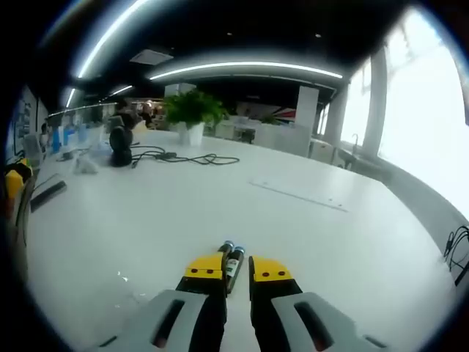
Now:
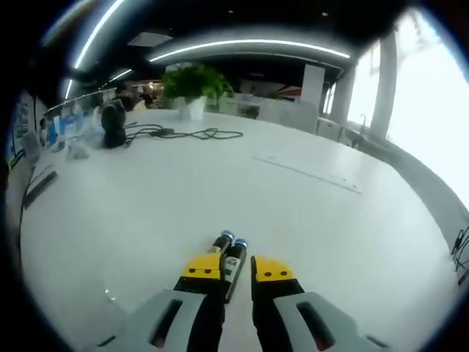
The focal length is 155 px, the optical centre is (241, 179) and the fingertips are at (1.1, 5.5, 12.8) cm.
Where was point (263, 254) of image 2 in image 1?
[260, 255]
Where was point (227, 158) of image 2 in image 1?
[226, 183]
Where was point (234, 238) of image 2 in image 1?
[233, 246]
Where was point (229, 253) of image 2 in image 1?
[231, 256]
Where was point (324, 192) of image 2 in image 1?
[317, 213]
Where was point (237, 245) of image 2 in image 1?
[236, 251]
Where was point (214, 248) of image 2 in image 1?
[218, 253]
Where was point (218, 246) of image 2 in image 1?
[221, 251]
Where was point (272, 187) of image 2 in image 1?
[266, 208]
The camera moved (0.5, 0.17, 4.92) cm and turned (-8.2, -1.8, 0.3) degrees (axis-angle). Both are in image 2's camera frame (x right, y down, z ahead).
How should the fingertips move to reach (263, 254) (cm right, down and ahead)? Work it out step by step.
In image 1: (260, 255)
Lens distortion: too large to triangulate
Estimated depth ≈ 15.5 cm
Right of the camera ≈ 2.4 cm
Down from the camera ≈ 8.2 cm
Offset = (right, down, depth) - fingertips = (2.4, 8.2, 15.5) - (1.1, 5.5, 12.8) = (1.3, 2.7, 2.7) cm
Would closing now pinch that exact spot? no
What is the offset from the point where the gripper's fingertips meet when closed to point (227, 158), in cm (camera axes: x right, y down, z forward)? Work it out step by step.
In image 1: (226, 183)
Lens distortion: small
Corrected for the turn = (226, 183) rotated by (8.2, 1.8, -0.3) degrees = (231, 161)
Shift in x = 231 - 227 = 4 px, too small to triangulate
Estimated depth ≈ 36.0 cm
Right of the camera = (x - centre x) × depth / focal length = (227 - 241) × 36.0 / 155 = -3.3 cm
Down from the camera = (y - centre y) × depth / focal length = (158 - 179) × 36.0 / 155 = -4.9 cm
Offset = (right, down, depth) - fingertips = (-3.3, -4.9, 36.0) - (1.1, 5.5, 12.8) = (-4.4, -10.4, 23.2) cm
Would closing now pinch that exact spot? no
